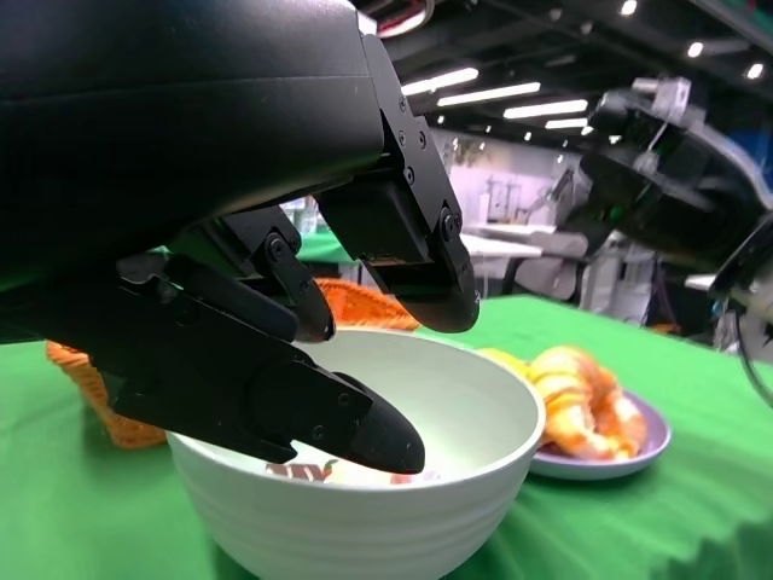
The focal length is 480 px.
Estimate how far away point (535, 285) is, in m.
1.887
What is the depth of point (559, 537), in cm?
28.8
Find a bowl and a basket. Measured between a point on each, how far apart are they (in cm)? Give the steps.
Bowl: pixel (285, 528), depth ≈ 17.5 cm
Basket: pixel (129, 434), depth ≈ 34.3 cm
Gap across the image ≈ 15.4 cm
Depth gap = 34.3 - 17.5 = 16.8 cm
Distance = sqrt(gap across the image^2 + depth gap^2) = sqrt(15.4^2 + 16.8^2) = 22.8 cm
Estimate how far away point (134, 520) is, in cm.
27.8
